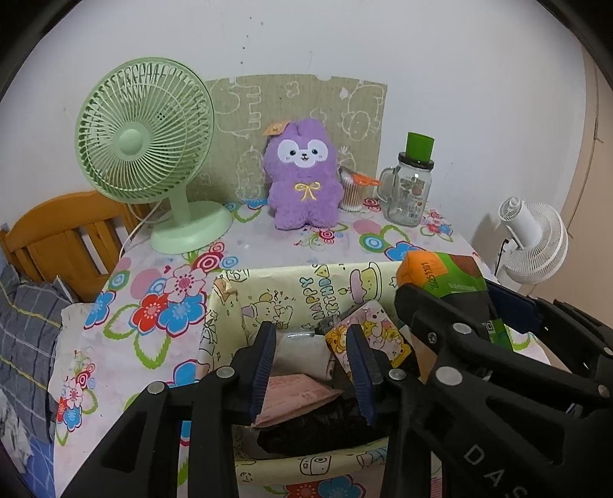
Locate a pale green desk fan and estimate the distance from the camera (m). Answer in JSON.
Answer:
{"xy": [144, 142], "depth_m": 0.205}

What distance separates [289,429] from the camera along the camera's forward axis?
0.421ft

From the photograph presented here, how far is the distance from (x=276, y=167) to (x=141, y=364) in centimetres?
37.2

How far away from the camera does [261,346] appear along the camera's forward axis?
94 mm

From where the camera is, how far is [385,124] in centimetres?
43.9

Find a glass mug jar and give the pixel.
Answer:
(412, 190)

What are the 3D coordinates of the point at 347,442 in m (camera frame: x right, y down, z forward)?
(0.026, 0.119, 0.126)

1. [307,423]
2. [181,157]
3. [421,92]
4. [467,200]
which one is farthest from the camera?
[467,200]

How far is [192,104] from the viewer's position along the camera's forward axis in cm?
21.1

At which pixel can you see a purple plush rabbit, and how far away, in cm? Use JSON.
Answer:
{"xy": [305, 180], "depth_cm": 38.5}

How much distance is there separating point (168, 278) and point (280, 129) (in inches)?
12.96

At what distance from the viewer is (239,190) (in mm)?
501

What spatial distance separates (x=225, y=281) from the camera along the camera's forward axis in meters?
0.186

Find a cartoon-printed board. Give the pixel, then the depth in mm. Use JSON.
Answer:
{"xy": [238, 115], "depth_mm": 391}

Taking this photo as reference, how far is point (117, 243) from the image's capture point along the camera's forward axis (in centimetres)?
49.8

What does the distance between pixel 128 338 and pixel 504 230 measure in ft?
3.743

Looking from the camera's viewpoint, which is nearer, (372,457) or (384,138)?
(372,457)

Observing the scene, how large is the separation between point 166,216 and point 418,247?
508 millimetres

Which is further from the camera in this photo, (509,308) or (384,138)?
(384,138)

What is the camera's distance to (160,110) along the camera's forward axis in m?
0.192

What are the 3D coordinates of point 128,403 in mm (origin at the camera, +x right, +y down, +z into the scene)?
(-199, 150, 168)

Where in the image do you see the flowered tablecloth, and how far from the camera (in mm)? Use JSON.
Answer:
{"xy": [161, 299], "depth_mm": 288}

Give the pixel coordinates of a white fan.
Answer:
(536,239)
